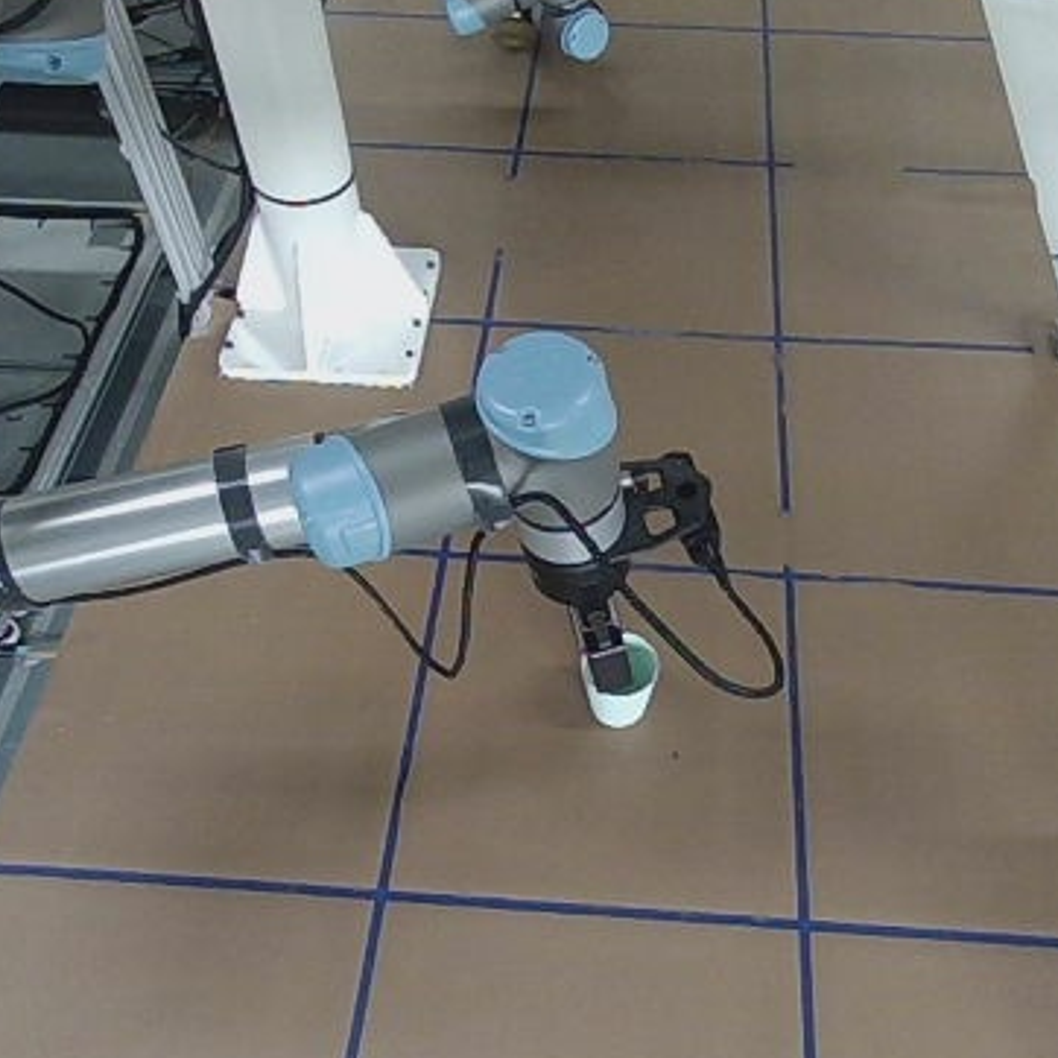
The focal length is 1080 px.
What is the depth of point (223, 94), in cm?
118.4
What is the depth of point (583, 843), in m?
1.053
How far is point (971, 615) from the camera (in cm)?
121.0
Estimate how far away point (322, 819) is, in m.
1.067
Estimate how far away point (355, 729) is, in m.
1.124
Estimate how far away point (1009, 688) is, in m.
1.156
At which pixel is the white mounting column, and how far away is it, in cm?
(317, 290), 136.0 cm
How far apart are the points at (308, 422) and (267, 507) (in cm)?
68.1
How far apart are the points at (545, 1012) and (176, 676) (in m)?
0.531
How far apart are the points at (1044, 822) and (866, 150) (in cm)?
114.3
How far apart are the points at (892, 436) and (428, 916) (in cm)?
81.5
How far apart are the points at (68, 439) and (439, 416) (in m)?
2.015
